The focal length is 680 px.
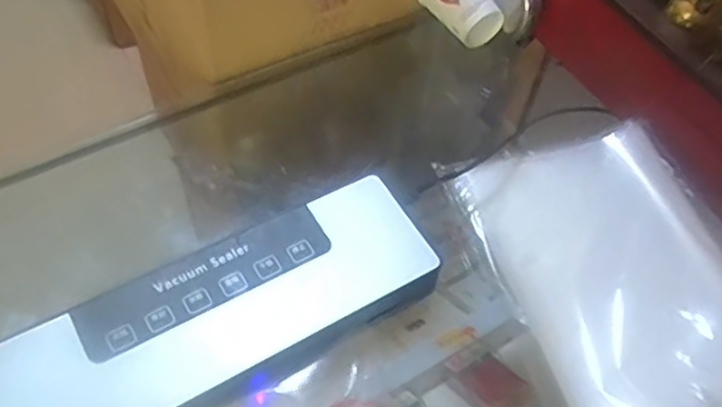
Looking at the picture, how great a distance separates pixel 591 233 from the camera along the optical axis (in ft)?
1.999

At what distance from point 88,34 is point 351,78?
1.435 m

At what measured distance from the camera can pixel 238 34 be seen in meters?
0.693

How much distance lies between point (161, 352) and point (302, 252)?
0.132 m

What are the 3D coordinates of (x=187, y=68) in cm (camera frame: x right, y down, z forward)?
(-20.6, -16.0, 80.8)

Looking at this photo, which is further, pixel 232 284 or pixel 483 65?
pixel 483 65

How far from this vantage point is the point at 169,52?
2.805ft

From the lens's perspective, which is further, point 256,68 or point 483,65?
point 483,65

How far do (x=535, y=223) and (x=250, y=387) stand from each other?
0.288 metres

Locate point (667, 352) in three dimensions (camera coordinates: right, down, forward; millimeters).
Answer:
(244, 119, 533)

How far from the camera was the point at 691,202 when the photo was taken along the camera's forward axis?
0.636 meters

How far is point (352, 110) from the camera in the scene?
38.59 inches

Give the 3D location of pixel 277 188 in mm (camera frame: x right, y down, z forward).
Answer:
(-80, -14, 645)

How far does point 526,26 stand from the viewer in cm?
74.5

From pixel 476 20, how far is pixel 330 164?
0.386 metres

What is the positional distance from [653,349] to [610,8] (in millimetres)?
333

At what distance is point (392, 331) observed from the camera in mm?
858

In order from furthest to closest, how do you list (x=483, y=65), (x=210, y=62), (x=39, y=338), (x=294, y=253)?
(x=483, y=65)
(x=210, y=62)
(x=294, y=253)
(x=39, y=338)

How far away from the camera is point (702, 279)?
1.900 feet

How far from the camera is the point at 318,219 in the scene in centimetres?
57.3

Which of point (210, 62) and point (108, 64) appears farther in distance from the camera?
point (108, 64)

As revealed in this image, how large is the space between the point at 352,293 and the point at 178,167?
222 millimetres

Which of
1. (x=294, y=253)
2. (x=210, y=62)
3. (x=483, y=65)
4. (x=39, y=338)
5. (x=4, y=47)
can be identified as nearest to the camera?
(x=39, y=338)
